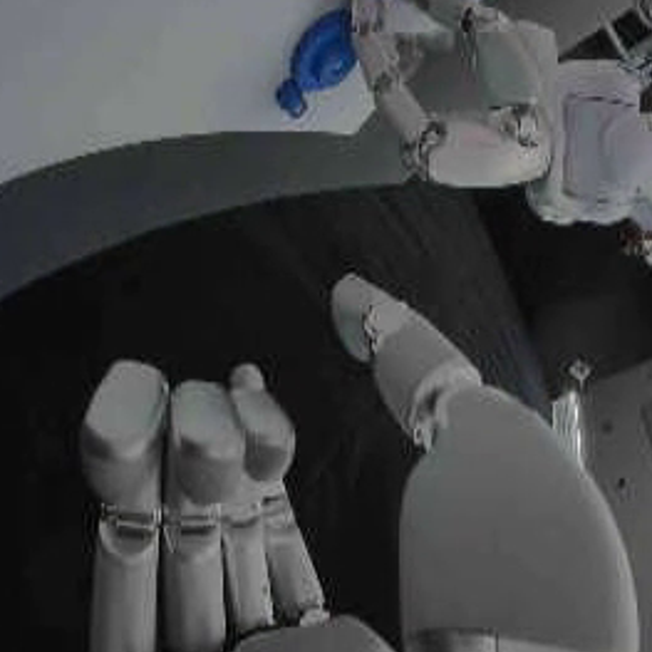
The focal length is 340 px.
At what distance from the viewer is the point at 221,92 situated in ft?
0.707

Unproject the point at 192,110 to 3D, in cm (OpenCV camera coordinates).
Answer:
(-9.0, -12.3, 21.0)

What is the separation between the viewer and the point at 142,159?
21.8 centimetres

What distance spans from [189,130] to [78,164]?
0.080 metres

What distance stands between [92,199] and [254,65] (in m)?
0.134

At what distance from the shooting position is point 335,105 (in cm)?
32.7

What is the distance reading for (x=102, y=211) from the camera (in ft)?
0.734

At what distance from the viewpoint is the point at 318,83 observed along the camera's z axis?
0.246m

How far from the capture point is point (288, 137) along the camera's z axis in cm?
33.7

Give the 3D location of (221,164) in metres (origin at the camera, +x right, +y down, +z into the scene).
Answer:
(-0.095, -0.123, 0.298)

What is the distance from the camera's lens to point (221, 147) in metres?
0.277

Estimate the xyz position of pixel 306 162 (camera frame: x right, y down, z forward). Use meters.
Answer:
(-0.024, -0.166, 0.412)

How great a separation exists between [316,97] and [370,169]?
312mm

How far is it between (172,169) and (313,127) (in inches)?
6.01

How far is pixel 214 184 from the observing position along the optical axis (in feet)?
1.031

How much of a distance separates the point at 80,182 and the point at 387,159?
0.518 m

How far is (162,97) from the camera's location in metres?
0.183
